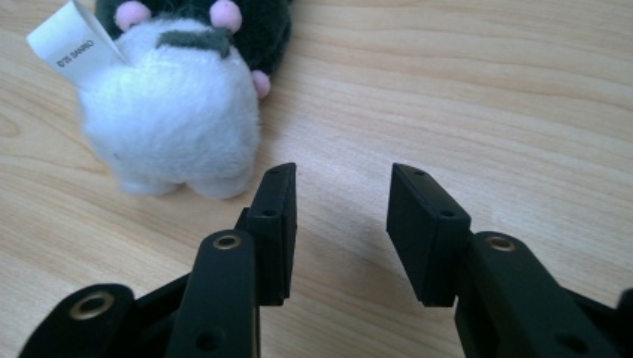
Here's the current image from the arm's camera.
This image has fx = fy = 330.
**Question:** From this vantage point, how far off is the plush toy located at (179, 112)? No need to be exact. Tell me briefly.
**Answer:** 9 centimetres or so.

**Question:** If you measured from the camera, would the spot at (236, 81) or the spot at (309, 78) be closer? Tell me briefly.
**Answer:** That's the spot at (236, 81).

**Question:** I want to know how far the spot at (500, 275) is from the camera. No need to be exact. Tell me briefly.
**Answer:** Its depth is about 6 centimetres.

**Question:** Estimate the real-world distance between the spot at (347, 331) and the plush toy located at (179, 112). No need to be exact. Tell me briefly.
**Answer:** Estimated: 9 centimetres.

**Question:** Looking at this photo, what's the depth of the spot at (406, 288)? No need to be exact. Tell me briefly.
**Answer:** Depth: 11 centimetres.

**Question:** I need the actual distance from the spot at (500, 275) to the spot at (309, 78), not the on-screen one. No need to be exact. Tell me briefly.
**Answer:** 12 centimetres or so.

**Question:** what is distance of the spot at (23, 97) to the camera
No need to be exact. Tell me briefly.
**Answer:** 15 centimetres or so.

